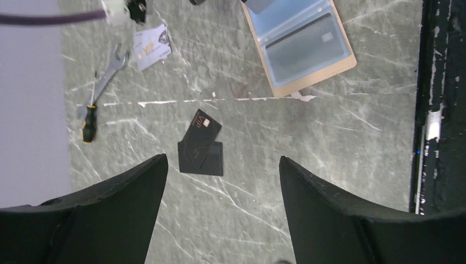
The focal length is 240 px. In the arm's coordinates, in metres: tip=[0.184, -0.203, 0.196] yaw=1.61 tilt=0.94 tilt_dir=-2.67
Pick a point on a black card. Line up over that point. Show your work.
Black card: at (204, 128)
Where the gripper would land: (300, 139)
Error right in the picture ≈ -0.152 m
Error up in the picture ≈ 0.010 m
Picture right, in the arm's axes = (cos(yaw), sin(yaw)) = (cos(1.61), sin(1.61)) = (-0.039, 0.999)
Picture up, in the arm's axes = (-sin(yaw), cos(yaw)) = (-0.999, -0.039)
Move = error right * picture right + error up * picture up = -0.152 * (-0.039, 0.999) + 0.010 * (-0.999, -0.039) = (-0.004, -0.152) m
New position = tip + move = (0.184, -0.203) + (-0.004, -0.152) = (0.180, -0.355) m
Distance to move = sqrt((-0.004)^2 + (-0.152)^2) = 0.152 m
Lined up already (within 0.02 m)? 0.152 >= 0.02, so no
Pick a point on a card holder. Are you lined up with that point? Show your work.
Card holder: at (306, 54)
Where the gripper would land: (300, 139)
Error right in the picture ≈ 0.009 m
Error up in the picture ≈ 0.105 m
Picture right, in the arm's axes = (cos(yaw), sin(yaw)) = (cos(1.61), sin(1.61)) = (-0.039, 0.999)
Picture up, in the arm's axes = (-sin(yaw), cos(yaw)) = (-0.999, -0.039)
Move = error right * picture right + error up * picture up = 0.009 * (-0.039, 0.999) + 0.105 * (-0.999, -0.039) = (-0.105, 0.005) m
New position = tip + move = (0.184, -0.203) + (-0.105, 0.005) = (0.079, -0.198) m
Distance to move = sqrt((-0.105)^2 + 0.005^2) = 0.105 m
Lined up (within 0.02 m)? 0.105 >= 0.02, so no
